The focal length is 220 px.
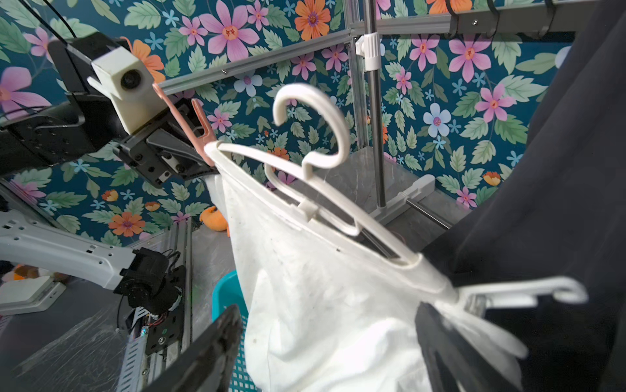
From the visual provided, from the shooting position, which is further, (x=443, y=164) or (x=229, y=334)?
(x=443, y=164)

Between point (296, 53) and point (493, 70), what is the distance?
0.51 meters

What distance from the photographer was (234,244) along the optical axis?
0.962 feet

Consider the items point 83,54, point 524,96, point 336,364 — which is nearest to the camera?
point 83,54

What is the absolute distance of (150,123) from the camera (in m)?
0.25

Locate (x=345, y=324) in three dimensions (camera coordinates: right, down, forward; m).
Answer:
(0.024, 0.135, 0.240)

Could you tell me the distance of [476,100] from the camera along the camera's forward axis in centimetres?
46.8

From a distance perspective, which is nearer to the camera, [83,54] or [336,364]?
[83,54]

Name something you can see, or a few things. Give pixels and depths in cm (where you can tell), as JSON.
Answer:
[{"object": "pink clothespin", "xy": [201, 142], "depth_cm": 21.8}, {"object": "white hanger", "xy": [325, 111]}]

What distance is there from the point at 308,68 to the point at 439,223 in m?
0.60

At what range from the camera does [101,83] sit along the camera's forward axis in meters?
0.20

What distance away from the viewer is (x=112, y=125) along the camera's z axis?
292 millimetres

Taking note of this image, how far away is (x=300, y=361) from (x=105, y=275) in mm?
418

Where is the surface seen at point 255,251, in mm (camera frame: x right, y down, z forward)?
(-87, 72, 283)

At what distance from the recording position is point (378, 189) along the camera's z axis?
0.52 meters

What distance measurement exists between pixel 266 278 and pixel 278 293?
0.06 metres

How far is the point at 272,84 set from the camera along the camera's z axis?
2.362 ft

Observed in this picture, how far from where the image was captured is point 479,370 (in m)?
0.06
